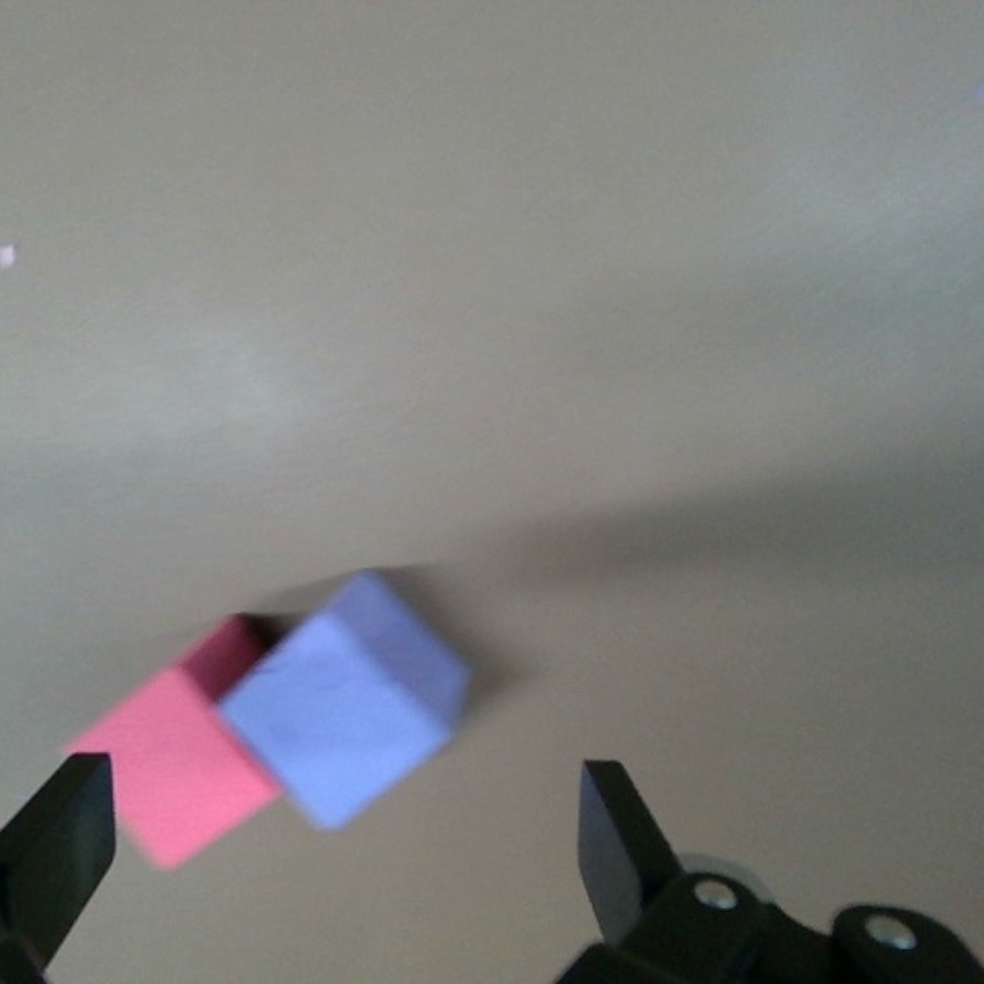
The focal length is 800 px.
Would you mind estimating how wide the purple block at pixel (357,695) is (cm)? No need to be exact.
Answer:
Around 8 cm across.
What's the depth of the pink block at pixel (189,784) in this frame (cm)? No need to be exact.
Answer:
Approximately 29 cm.
